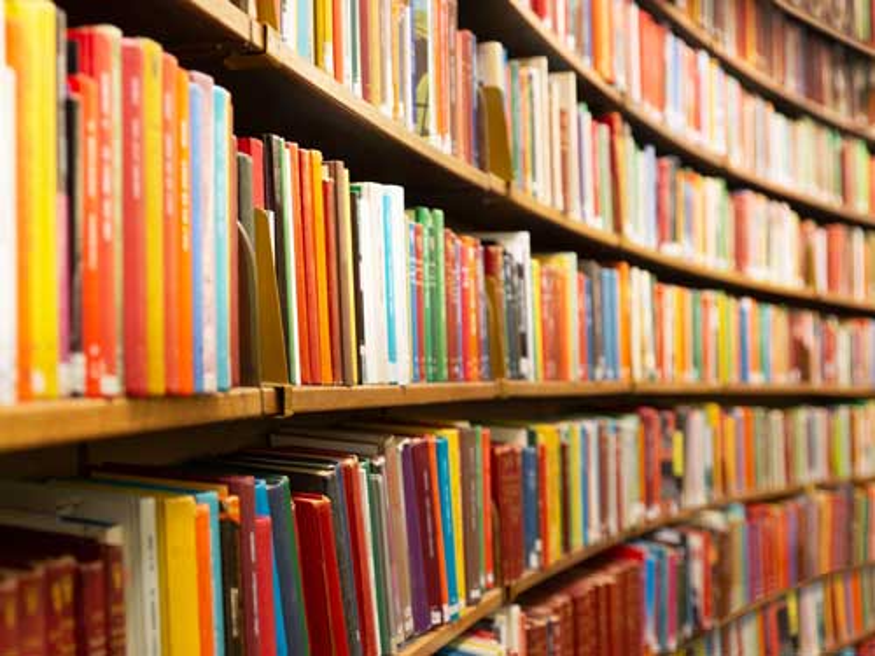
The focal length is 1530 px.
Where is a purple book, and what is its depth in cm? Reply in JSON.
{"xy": [415, 544], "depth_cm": 152.1}
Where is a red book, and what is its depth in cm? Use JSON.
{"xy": [107, 209], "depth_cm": 98.6}
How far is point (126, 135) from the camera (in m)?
1.008
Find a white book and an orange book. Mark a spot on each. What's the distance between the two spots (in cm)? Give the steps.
White book: at (291, 270), depth ~ 128.1 cm
Orange book: at (168, 217), depth ~ 104.2 cm
Difference across the image ~ 6.6 cm
Depth difference = 128.1 - 104.2 = 23.9 cm
Distance = sqrt(difference across the image**2 + depth difference**2) = sqrt(6.6**2 + 23.9**2) = 24.8 cm
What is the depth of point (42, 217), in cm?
93.8
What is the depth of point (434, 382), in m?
1.603
